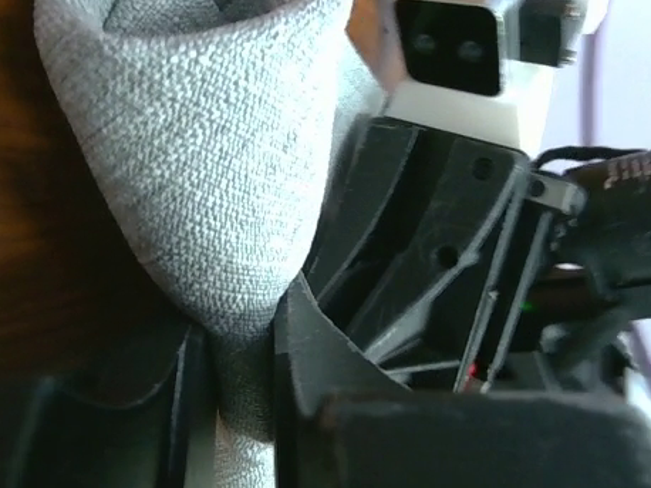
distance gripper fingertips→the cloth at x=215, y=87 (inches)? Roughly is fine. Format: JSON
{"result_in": 3}

